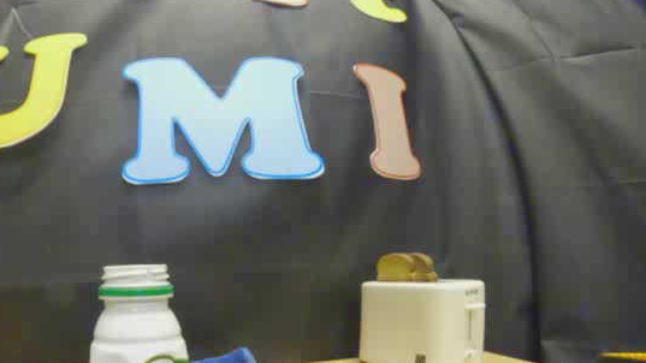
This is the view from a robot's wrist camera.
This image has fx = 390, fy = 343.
- What distance is the surface at <21, 265> from the camera at in centimeters? Return JSON.
- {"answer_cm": 52.1}
- Give the depth of the surface at <256, 3> relative to the camera. [centimeters] Return JSON.
- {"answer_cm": 89.9}
- How far does the camera sit from the surface at <221, 225> in centimeters? Return JSON.
- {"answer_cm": 70.2}
- Is the surface at <218, 79> less than 100cm away from where the picture was taken? Return JSON.
- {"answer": true}
- How far is the surface at <129, 54> from me, looking through this camera in centimeters? Return JSON.
- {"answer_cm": 72.0}
- What's the distance from my viewpoint to the surface at <259, 315> in centimeters? Return JSON.
- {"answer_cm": 69.0}
- Estimate the camera's range to the surface at <363, 311>. [centimeters] Return JSON.
- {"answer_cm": 72.6}
